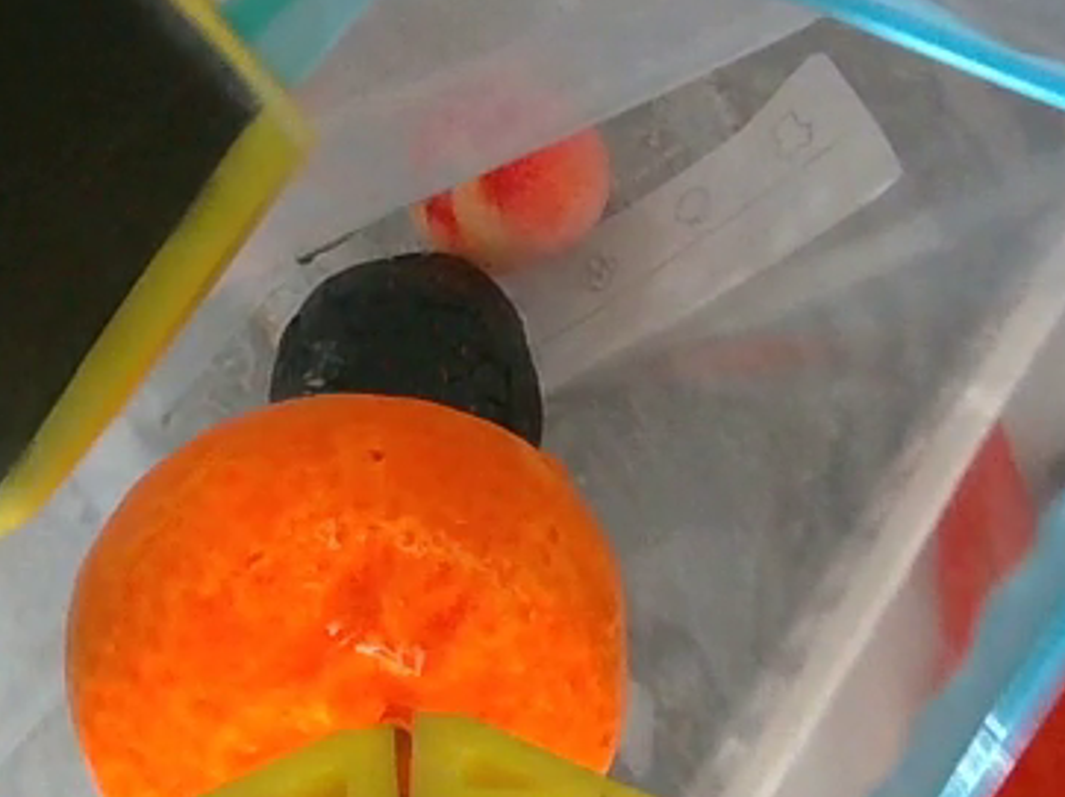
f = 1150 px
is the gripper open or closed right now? The gripper looks closed or nearly closed, with only a thin gap between its yellow tips.
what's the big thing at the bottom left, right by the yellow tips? It's a bright orange, round, fruit-like object.
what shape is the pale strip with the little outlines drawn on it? It's a long, narrow, flat strip.
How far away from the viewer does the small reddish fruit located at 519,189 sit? 25.1 cm.
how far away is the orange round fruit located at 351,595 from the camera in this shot 11.2 cm.
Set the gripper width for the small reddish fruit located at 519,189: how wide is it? 2.1 cm.
